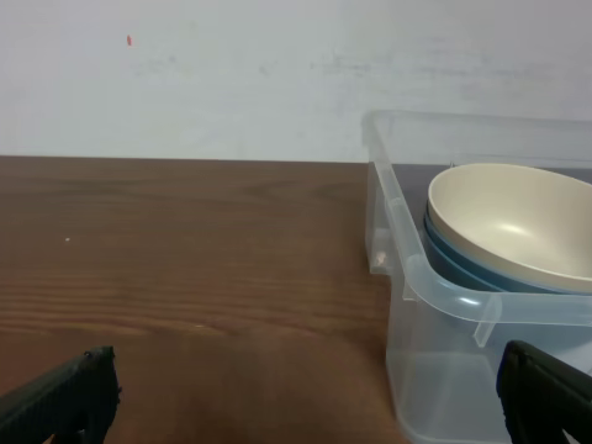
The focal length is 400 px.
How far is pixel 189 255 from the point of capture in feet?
1.343

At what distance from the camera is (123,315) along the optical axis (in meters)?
0.336

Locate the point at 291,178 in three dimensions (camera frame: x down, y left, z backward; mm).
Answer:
(-62, 6, -571)

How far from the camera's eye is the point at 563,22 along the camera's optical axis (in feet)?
1.725

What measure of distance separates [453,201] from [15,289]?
40.0cm

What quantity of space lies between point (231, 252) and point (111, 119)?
31.3 centimetres

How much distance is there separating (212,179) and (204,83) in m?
0.134

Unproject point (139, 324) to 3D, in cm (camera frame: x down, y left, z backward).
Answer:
(8.4, 12.8, -32.7)

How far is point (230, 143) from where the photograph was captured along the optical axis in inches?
23.75

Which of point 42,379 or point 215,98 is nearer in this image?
point 42,379

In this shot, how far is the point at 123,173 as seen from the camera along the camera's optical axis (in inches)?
22.21

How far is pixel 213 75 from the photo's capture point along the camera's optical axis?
552 millimetres

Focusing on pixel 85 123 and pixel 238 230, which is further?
pixel 85 123

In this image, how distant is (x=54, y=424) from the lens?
0.073 meters

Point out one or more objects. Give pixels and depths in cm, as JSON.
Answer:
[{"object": "white wall", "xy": [211, 62], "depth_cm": 54.3}]

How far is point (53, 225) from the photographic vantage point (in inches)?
17.54

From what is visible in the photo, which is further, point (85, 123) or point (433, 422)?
point (85, 123)

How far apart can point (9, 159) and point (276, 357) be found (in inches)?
20.76
